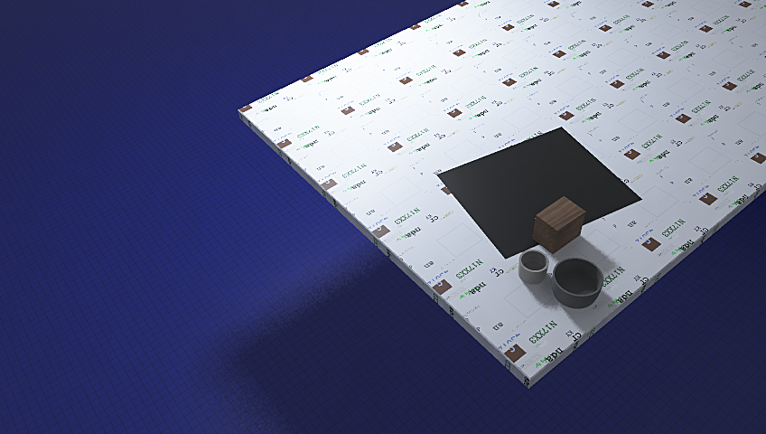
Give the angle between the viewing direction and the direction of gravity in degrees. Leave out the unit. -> 44
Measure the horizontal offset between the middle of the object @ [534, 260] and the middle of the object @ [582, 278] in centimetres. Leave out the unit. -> 7.6
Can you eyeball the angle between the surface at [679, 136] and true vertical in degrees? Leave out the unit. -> 90
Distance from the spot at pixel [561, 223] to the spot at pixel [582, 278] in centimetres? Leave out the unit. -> 9.8
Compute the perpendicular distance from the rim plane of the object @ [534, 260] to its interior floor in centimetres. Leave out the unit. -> 2.8
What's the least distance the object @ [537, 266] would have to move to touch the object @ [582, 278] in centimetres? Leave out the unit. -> 1.1
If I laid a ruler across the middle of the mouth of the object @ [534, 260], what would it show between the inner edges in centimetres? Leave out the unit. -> 4.2
